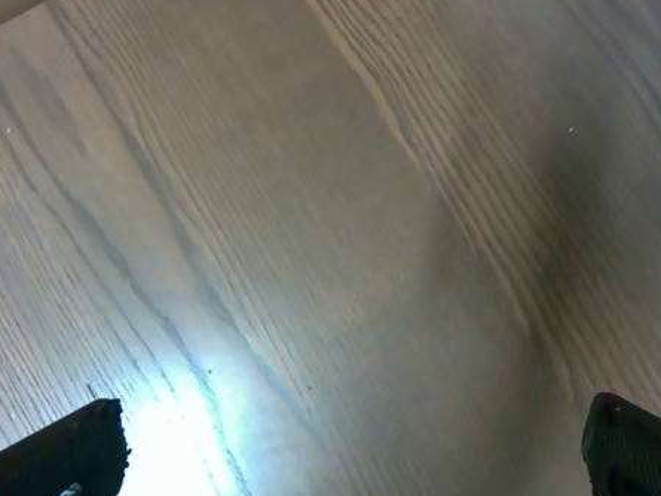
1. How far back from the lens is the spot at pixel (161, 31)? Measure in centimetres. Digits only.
40.8
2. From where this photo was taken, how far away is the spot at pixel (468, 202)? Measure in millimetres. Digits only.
396
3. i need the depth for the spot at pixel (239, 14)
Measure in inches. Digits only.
16.2
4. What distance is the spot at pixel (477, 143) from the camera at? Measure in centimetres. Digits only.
40.4
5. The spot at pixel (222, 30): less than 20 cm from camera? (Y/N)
N.
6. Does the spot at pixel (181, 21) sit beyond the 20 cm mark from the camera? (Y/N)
Y.
